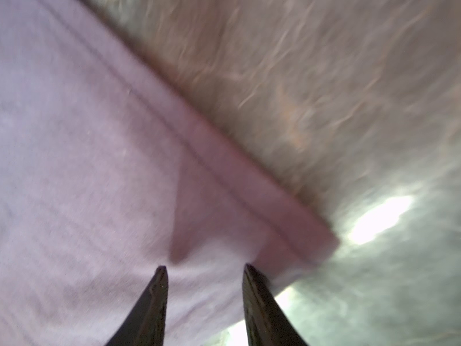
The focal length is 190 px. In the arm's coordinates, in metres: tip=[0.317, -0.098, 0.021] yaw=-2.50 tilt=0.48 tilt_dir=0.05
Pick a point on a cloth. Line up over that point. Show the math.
Cloth: at (111, 188)
Where the gripper would land: (214, 261)
Error right in the image: about -0.065 m
Error up in the image: about 0.035 m
Image right, in the arm's axes = (cos(yaw), sin(yaw)) = (cos(-2.50), sin(-2.50)) = (-0.801, -0.598)
Image up, in the arm's axes = (-sin(yaw), cos(yaw)) = (0.598, -0.801)
Move = error right * image right + error up * image up = -0.065 * (-0.801, -0.598) + 0.035 * (0.598, -0.801) = (0.073, 0.011) m
Target = tip + move = (0.317, -0.098) + (0.073, 0.011) = (0.390, -0.087) m
Length of the move = sqrt(0.073^2 + 0.011^2) = 0.074 m
Lined up before moving (within 0.02 m)? 0.074 >= 0.02, so no
